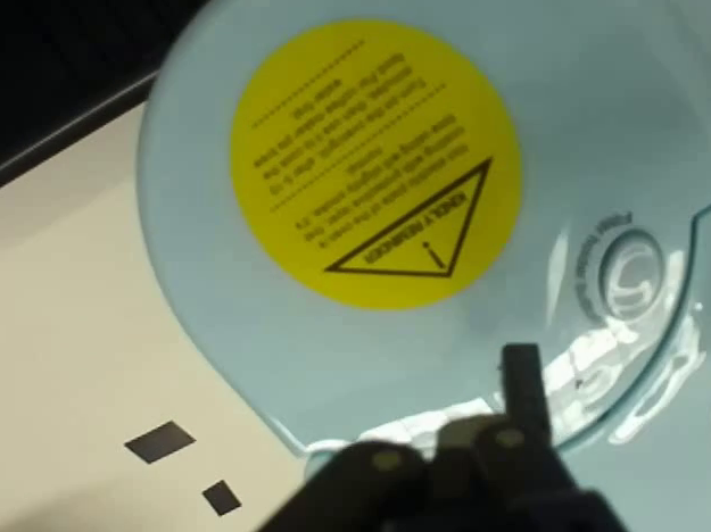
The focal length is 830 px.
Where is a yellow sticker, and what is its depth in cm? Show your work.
Pixel: (375, 150)
Edges: (230, 164), (520, 164)
Size in pixels = 520 - 230 = 290 px
True size ~ 6.4 cm
Depth = focal length * true size / size in pixels = 830 * 6.4 / 290 = 18.3 cm
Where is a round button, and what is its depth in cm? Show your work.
Pixel: (634, 252)
Edges: (601, 275), (662, 275)
Size in pixels = 662 - 601 = 61 px
True size ~ 1.3 cm
Depth = focal length * true size / size in pixels = 830 * 1.3 / 61 = 17.7 cm
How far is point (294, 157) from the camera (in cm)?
18.3
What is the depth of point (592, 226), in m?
0.180
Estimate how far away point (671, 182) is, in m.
0.175
